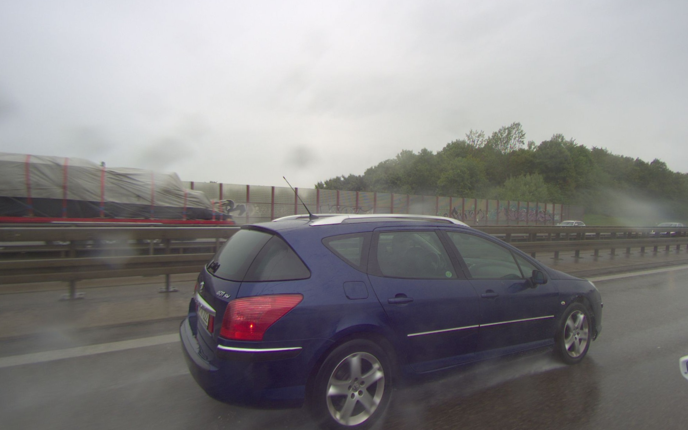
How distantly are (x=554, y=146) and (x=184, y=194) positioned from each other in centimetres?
7076

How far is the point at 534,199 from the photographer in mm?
58040

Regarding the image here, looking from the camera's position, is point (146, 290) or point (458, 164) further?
point (458, 164)

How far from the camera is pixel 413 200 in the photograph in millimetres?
36675

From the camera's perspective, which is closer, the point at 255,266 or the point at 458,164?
the point at 255,266

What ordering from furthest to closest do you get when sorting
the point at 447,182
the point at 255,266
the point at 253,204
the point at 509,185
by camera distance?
the point at 509,185 > the point at 447,182 > the point at 253,204 > the point at 255,266

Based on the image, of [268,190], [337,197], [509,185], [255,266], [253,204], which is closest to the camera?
[255,266]

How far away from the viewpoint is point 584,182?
226 ft

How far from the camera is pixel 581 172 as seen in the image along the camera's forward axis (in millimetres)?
70034

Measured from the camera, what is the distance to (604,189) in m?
72.8

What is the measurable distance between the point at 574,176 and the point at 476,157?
61.1ft

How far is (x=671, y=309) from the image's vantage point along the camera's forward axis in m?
6.32

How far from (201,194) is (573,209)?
57.4m

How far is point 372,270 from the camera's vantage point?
8.59 feet

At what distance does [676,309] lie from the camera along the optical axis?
6.32 meters

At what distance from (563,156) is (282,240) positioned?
253ft

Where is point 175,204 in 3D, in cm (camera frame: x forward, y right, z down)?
(1406, -652, -39)

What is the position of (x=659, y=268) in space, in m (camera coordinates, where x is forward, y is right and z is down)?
(11.57, 10.15, 1.66)

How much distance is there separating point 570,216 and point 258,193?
4814 cm

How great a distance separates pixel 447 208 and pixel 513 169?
37.6 metres

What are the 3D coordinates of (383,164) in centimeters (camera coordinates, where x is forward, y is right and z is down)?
(7726, 855, -1046)

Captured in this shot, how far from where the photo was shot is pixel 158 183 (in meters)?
13.8
